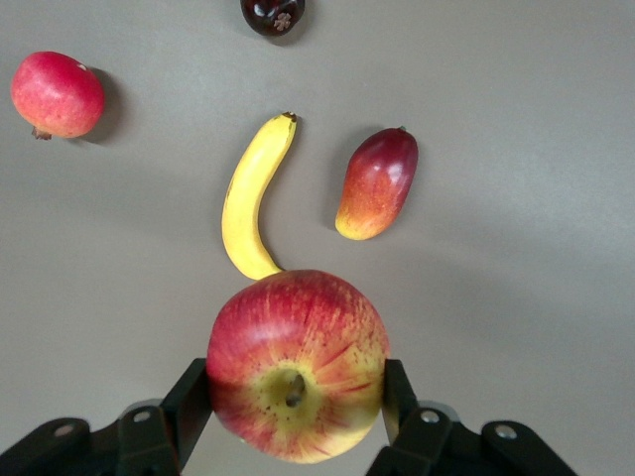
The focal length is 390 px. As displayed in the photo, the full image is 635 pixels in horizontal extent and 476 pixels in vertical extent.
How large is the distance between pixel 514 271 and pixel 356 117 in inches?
9.91

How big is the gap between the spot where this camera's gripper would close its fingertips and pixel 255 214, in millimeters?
274

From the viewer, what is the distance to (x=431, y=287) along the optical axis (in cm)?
45.3

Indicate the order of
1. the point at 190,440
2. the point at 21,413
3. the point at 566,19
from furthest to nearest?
the point at 21,413 → the point at 566,19 → the point at 190,440

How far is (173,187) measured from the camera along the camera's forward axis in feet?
1.448

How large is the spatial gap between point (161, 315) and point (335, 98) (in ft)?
1.102

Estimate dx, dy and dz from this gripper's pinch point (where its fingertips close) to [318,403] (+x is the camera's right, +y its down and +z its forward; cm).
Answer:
(1.0, -0.7, -3.3)

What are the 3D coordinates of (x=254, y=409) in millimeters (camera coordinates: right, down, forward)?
(-23, 58, 134)

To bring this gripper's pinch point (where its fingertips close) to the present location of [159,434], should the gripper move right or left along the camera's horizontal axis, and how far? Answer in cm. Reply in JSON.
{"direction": "left", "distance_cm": 3.3}

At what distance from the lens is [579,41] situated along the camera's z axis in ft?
1.251

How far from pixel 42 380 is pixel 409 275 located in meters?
0.508

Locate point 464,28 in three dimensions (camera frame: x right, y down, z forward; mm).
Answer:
(145, -216, 384)

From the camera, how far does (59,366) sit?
20.06 inches

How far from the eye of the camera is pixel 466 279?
0.448 metres

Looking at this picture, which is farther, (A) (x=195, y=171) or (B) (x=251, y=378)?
(A) (x=195, y=171)

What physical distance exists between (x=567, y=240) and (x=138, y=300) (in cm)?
51.4

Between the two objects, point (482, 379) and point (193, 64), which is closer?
point (193, 64)

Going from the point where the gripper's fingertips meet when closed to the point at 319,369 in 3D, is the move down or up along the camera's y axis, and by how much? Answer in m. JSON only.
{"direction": "up", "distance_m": 0.020}

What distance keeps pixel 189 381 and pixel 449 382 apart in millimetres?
425

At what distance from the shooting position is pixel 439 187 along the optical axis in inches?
16.70

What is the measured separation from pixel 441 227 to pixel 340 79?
0.640 ft

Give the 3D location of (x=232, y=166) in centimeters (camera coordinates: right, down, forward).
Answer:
(-9.9, -8.5, 43.1)

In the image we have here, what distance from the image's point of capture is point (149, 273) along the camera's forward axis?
0.469 m

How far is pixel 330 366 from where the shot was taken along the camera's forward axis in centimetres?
12.8

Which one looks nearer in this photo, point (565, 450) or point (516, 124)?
point (516, 124)

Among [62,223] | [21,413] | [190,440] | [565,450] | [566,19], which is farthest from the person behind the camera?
[21,413]

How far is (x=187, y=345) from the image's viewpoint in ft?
1.611
